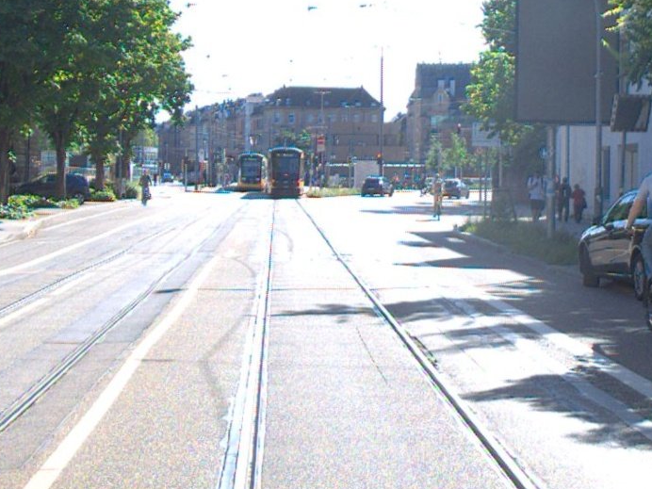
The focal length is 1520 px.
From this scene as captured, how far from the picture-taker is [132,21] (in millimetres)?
58270

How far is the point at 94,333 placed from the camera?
1489 centimetres

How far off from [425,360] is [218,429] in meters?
3.76

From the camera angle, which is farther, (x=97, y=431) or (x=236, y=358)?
(x=236, y=358)

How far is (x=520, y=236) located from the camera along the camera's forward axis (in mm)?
36856

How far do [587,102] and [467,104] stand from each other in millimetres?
7290

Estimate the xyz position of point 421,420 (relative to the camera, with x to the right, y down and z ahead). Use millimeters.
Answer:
(601, 1052, 9612)

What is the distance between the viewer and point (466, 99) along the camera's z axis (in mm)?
43231

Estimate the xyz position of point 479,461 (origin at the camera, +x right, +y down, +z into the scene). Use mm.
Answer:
(831, 1114, 8284)

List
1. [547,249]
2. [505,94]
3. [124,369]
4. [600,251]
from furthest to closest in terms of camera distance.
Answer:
[505,94] > [547,249] > [600,251] > [124,369]

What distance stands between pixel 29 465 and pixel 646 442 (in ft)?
11.4

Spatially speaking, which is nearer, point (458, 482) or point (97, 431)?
point (458, 482)

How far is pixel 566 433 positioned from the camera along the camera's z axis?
9.13 metres

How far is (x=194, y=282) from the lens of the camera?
70.6 ft

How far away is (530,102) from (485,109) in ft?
22.1

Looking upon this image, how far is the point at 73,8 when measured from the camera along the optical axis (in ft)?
171

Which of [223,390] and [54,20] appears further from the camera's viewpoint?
[54,20]

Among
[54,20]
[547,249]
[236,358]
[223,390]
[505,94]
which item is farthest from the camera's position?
[54,20]

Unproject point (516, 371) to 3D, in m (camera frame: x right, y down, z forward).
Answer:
(1.49, 0.94, 11.91)

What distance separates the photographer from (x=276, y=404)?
402 inches

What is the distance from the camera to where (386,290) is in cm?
2047

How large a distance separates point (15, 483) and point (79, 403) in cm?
265

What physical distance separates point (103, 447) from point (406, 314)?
8810mm
